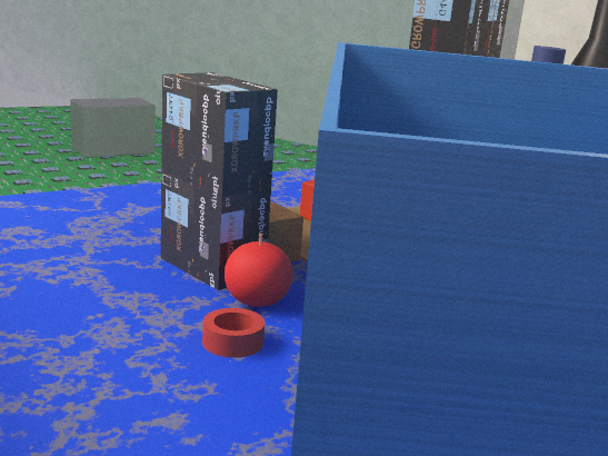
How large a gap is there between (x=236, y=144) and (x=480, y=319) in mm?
364

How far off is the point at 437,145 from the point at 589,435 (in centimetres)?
15.9

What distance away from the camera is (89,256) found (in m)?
0.735

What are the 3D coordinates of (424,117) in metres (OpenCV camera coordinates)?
(0.112, -0.103, 0.691)

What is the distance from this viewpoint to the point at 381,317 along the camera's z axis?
329 mm

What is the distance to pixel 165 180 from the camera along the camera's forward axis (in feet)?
2.334

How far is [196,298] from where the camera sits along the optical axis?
0.661 m

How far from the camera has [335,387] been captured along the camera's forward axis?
0.342m

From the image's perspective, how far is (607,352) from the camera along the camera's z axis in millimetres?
328

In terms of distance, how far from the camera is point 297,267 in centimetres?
74.8

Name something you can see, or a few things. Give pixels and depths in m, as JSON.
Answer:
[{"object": "box", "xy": [215, 169], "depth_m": 0.651}]

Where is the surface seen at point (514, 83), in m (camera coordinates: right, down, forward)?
(0.193, -0.132, 0.676)

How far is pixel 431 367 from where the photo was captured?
0.336 metres
